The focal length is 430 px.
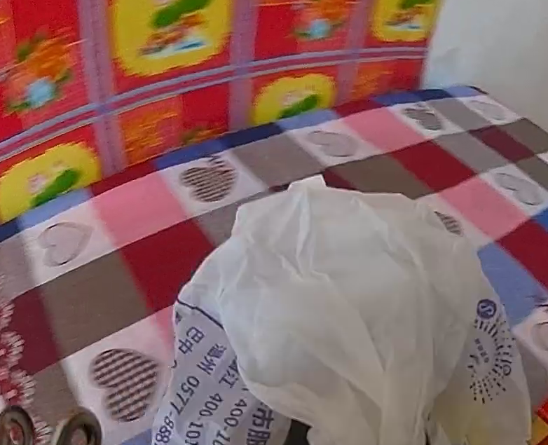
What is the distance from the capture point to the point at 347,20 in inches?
18.55

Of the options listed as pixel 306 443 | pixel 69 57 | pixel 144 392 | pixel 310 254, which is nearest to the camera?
pixel 306 443

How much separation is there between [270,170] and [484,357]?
339mm

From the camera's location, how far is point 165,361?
0.280 meters

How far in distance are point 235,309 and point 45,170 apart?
0.356 metres

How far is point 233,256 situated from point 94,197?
1.071 ft

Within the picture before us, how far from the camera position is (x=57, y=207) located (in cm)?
39.6

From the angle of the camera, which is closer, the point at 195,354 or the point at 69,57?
the point at 195,354

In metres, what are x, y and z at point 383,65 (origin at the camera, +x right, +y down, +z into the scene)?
(0.138, -0.219, 0.550)

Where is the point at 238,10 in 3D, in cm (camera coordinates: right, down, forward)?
(-4.4, -21.6, 39.9)

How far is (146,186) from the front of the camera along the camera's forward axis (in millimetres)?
416

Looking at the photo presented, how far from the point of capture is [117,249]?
0.356 m

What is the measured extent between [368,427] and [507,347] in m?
0.066

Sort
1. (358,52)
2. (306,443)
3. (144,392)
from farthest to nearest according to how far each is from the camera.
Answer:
(358,52), (144,392), (306,443)

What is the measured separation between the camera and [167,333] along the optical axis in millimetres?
297

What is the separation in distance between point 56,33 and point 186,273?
0.242 meters

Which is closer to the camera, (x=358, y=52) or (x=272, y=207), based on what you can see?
(x=272, y=207)

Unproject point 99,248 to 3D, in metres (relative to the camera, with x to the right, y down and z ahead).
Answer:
(-0.154, 0.016, 0.358)

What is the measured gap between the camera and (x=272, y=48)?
0.453 meters

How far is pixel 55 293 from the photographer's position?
1.056 feet

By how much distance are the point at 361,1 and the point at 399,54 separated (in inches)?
4.64

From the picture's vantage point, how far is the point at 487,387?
0.117 metres

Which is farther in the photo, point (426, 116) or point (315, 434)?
point (426, 116)
